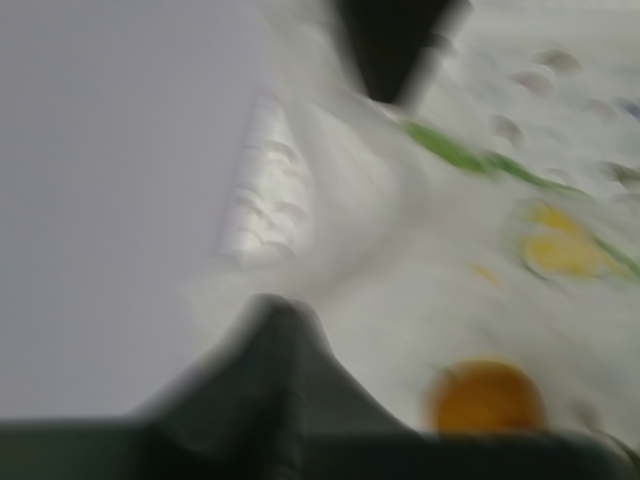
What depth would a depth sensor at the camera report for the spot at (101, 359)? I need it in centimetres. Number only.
50.5
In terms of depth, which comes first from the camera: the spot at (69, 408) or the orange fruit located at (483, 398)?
orange fruit located at (483, 398)
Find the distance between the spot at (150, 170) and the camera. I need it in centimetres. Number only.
53.0
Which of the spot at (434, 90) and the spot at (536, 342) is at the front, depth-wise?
spot at (536, 342)
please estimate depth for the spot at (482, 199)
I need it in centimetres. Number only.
41.4
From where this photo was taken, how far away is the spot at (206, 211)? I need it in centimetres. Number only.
57.8
